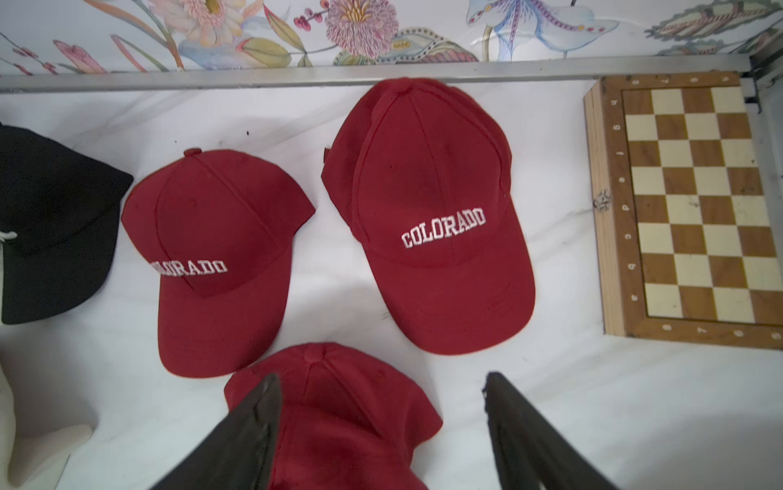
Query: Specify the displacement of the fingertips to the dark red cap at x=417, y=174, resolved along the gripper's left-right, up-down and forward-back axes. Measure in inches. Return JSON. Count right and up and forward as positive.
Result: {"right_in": 1.0, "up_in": 1.1, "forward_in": 6.2}
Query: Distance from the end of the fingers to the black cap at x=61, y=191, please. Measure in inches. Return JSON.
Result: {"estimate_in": 17.2}
